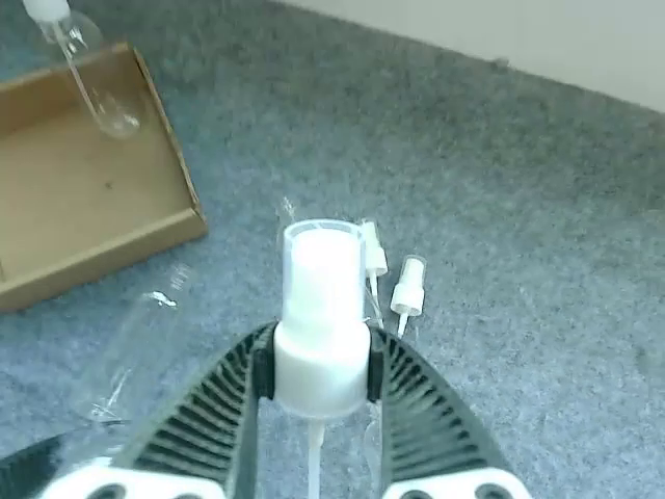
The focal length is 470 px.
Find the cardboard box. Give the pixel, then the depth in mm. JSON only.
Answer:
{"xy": [157, 234], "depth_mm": 322}

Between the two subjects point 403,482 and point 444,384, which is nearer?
point 403,482

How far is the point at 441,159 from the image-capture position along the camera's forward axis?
37.9 cm

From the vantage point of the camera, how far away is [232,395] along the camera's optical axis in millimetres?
99

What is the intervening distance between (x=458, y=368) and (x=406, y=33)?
0.920 ft

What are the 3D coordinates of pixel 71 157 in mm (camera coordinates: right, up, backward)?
(-212, 72, -366)

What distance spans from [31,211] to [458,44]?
0.364 m

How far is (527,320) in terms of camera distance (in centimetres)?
34.4

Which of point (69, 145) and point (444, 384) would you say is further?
point (69, 145)

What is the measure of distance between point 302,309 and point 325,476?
24.1 cm

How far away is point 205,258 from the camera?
0.350 metres

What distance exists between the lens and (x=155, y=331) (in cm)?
33.3

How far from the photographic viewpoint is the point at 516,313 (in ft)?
1.134

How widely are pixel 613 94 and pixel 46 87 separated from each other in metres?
0.449

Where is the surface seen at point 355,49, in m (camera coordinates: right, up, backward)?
(0.010, 0.172, -0.404)

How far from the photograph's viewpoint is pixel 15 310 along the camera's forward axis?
13.09 inches

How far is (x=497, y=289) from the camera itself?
13.80 inches

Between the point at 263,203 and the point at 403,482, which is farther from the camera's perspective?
the point at 263,203
